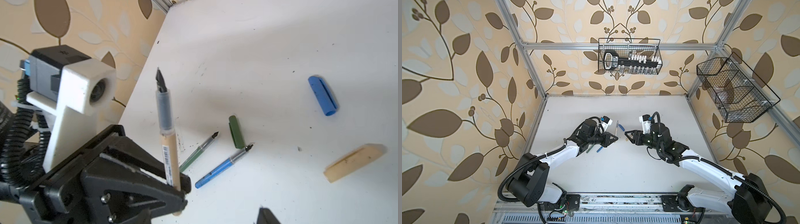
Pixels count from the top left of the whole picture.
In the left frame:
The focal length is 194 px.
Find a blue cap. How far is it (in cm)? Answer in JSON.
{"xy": [323, 96], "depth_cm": 25.5}
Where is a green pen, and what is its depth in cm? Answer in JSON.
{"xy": [198, 151], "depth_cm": 35.8}
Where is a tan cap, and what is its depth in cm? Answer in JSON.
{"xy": [354, 161], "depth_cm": 20.9}
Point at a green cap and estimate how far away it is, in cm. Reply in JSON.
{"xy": [235, 132], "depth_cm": 32.1}
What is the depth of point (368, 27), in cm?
26.2
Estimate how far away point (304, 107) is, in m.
0.275
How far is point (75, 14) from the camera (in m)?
0.587
